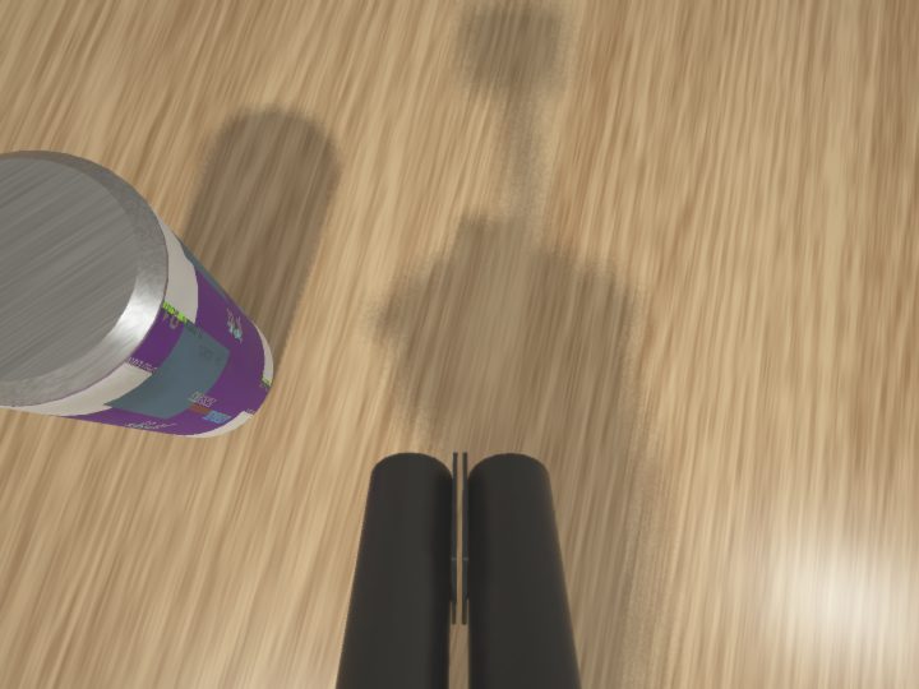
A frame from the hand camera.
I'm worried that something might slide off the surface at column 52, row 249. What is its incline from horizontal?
0°
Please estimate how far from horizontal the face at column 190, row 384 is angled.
90°
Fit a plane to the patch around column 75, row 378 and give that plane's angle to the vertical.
45°
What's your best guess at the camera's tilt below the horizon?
76°
